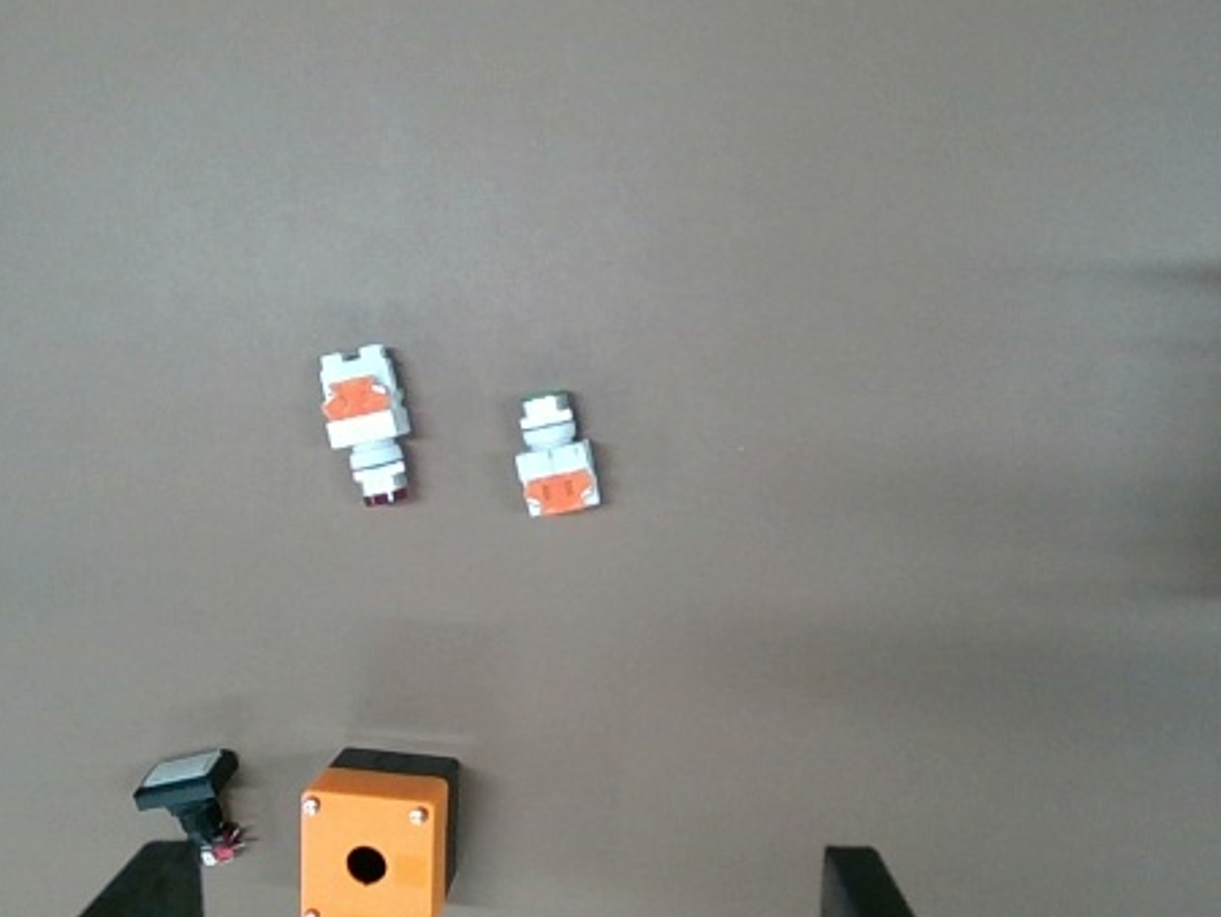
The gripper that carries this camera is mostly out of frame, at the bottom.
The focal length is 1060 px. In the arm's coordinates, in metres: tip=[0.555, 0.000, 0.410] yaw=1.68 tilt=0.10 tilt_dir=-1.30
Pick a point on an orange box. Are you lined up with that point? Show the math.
Orange box: pixel (381, 809)
Going straight down, the gripper lands at: (638, 541)
Offset right in the image ≈ -0.133 m
Offset up in the image ≈ -0.133 m
Image right, in the arm's axes = (cos(yaw), sin(yaw)) = (cos(1.68), sin(1.68)) = (-0.109, 0.994)
Image up, in the arm's axes = (-sin(yaw), cos(yaw)) = (-0.994, -0.109)
Move = offset right * image right + offset up * image up = -0.133 * (-0.109, 0.994) + (-0.133) * (-0.994, -0.109) = (0.147, -0.118) m
New position = tip + move = (0.555, 0.000) + (0.147, -0.118) = (0.702, -0.118) m
Length of the move = sqrt(0.147^2 + (-0.118)^2) = 0.189 m
Lined up (within 0.02 m)? 0.189 >= 0.02, so no
